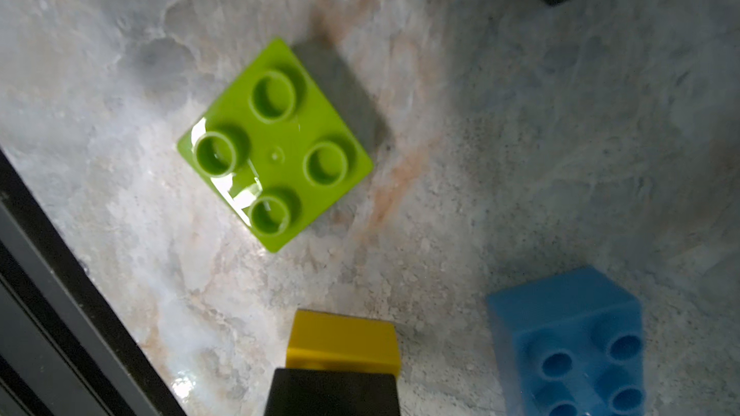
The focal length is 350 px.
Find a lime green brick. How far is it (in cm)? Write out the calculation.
Position in the image: (272, 149)
Edges: (219, 195), (327, 101)
Size in the image = √((327 - 219)² + (195 - 101)²) = 143 px
True size ≈ 2.9 cm
Distance = focal length × true size / size in the image = 350 × 2.9 / 143 = 7.1 cm
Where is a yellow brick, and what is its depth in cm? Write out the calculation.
Position in the image: (337, 343)
Edges: (289, 338), (397, 347)
Size in the image = √((397 - 289)² + (347 - 338)²) = 108 px
True size ≈ 3.1 cm
Distance = focal length × true size / size in the image = 350 × 3.1 / 108 = 10.0 cm
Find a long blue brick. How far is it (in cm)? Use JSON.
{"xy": [566, 328], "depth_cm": 8.7}
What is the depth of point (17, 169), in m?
0.094
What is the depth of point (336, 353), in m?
0.096
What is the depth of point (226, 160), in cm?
7.2
